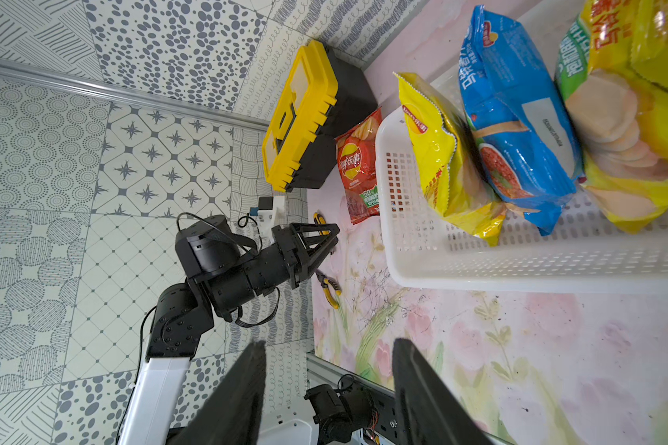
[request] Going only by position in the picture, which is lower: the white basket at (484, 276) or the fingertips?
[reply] the fingertips
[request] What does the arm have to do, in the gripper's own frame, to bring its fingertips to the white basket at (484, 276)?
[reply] right: 0.185 m; down: 0.124 m; forward: 0.183 m
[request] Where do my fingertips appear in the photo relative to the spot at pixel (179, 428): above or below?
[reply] above
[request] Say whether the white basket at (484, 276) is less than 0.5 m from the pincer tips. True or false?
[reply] true
